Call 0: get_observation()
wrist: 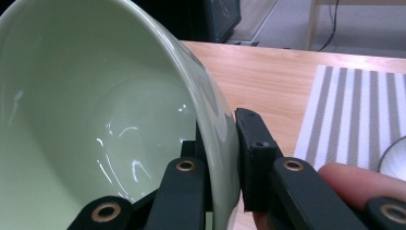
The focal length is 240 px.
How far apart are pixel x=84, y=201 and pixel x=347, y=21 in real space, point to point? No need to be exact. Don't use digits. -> Two thousand two hundred millimetres
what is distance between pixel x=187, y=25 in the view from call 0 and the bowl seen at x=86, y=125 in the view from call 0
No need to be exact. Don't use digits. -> One thousand three hundred fifty-seven millimetres
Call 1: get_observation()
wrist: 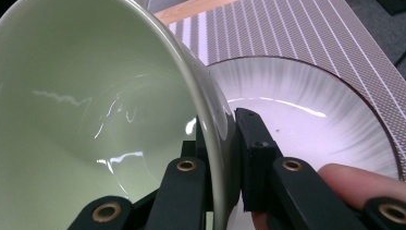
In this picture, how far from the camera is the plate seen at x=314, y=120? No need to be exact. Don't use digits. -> One hundred sixty-nine millimetres
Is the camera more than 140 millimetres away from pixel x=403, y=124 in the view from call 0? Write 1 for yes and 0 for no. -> 1
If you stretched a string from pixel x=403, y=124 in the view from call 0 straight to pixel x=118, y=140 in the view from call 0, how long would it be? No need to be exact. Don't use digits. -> Three hundred forty-nine millimetres
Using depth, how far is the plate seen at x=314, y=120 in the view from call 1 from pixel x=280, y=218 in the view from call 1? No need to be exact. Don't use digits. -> One hundred nineteen millimetres
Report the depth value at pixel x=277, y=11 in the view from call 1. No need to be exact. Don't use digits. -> Two hundred seventy millimetres
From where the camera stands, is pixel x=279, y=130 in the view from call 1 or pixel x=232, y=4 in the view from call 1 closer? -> Pixel x=279, y=130 in the view from call 1
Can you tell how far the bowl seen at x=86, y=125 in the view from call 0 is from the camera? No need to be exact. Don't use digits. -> One hundred seventy-three millimetres
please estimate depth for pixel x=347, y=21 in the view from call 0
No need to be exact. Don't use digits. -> One thousand eight hundred seventeen millimetres
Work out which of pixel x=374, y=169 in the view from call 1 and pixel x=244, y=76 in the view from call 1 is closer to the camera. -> Pixel x=374, y=169 in the view from call 1
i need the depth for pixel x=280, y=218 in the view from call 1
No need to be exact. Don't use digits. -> Sixty-eight millimetres
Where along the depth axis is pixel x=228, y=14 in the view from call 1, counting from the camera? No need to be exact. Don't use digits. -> Three hundred two millimetres
